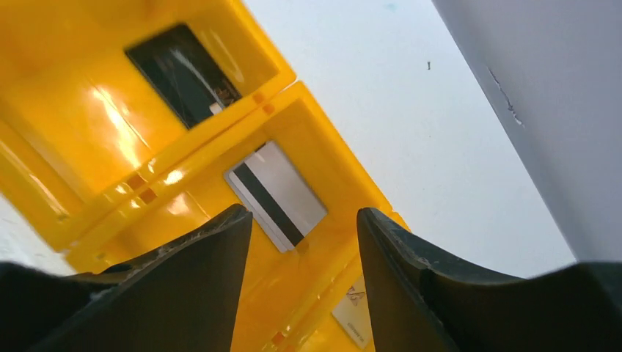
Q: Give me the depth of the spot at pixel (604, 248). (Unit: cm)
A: Approximately 47.9 centimetres.
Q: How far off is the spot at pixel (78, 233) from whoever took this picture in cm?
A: Depth: 17.7 centimetres.
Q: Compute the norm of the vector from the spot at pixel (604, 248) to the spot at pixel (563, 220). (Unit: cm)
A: About 8.6 centimetres, straight-line.
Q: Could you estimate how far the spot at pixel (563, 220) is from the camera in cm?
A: Somewhere near 46.8 centimetres.
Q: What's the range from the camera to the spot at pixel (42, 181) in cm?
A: 18.3 centimetres or so.
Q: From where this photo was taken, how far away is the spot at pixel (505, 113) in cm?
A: It's 44.7 centimetres away.
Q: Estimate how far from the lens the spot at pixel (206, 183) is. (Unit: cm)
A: The depth is 25.6 centimetres.
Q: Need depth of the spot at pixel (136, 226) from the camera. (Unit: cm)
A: 23.0 centimetres or so.
